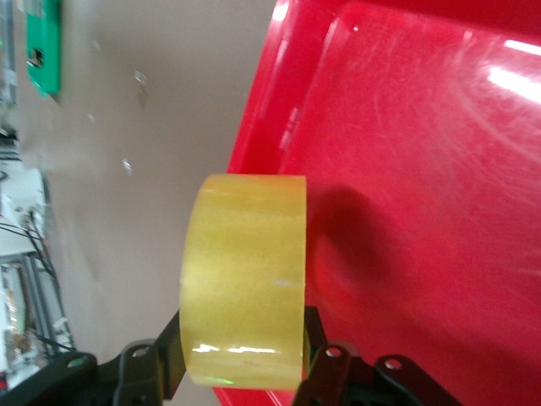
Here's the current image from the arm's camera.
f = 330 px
(1) Splitting the photo down the middle, which half would be wrong to throw away if the part of the tray near [422, 169] is needed, left or right?
(a) right
(b) left
Solution: a
(2) On a centred gripper, which side is a bumper pad against the tray near [422, 169] least needed, left or right?
(a) right
(b) left
Solution: b
